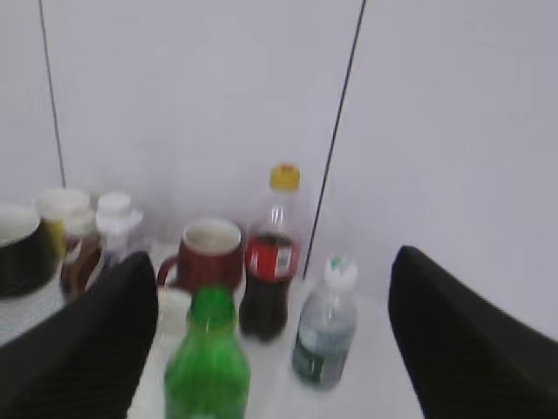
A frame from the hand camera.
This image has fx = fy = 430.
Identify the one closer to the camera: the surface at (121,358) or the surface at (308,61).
That would be the surface at (121,358).
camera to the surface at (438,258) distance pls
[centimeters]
Approximately 59.9 centimeters.
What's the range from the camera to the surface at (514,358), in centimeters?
It's about 6.9 centimeters away.
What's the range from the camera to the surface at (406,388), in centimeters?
The depth is 51.2 centimeters.
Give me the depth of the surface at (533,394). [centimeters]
The depth is 5.9 centimeters.
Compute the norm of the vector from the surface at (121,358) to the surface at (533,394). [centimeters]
Roughly 8.0 centimeters.
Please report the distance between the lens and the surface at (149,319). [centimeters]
Looks like 11.3 centimeters.
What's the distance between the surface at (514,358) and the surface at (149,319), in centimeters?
Roughly 8.5 centimeters in a straight line.
